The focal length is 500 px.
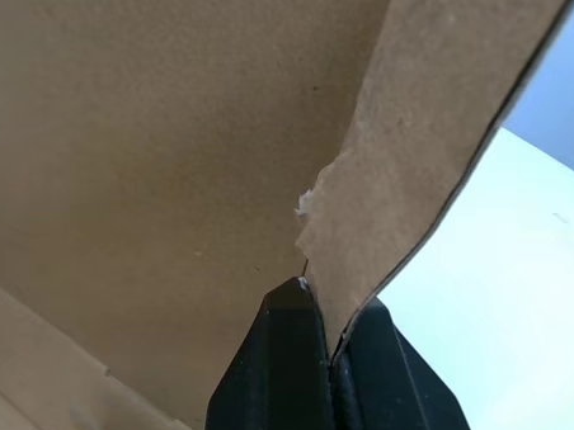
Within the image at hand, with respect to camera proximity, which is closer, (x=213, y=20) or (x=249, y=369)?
(x=249, y=369)

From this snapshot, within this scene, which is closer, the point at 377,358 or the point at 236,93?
the point at 377,358

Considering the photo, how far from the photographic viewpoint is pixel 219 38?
0.091 meters

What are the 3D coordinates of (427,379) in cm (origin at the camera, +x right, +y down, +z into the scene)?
(1.8, 2.2, 6.5)

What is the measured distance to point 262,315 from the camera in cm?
7.4

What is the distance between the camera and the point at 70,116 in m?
0.124

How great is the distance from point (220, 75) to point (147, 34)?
0.061 ft

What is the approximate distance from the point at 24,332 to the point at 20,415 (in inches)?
1.36

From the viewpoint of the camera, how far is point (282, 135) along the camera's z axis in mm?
93

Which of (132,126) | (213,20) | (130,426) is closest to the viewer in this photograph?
(213,20)

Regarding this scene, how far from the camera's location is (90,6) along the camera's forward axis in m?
0.104

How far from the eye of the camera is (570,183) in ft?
1.608

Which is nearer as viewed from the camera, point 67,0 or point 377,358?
point 377,358

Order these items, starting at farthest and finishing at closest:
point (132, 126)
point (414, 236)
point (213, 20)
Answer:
point (132, 126)
point (213, 20)
point (414, 236)

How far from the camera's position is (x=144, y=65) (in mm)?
104

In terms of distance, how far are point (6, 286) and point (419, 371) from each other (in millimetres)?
186

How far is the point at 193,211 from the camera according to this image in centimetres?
11.5

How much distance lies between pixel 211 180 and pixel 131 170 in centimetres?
2.5

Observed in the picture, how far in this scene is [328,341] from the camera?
2.72 inches

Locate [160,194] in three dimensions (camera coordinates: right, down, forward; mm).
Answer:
(-30, -5, 119)

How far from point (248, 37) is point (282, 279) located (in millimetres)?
50

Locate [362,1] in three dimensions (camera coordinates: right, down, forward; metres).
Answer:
(0.011, -0.031, 0.074)
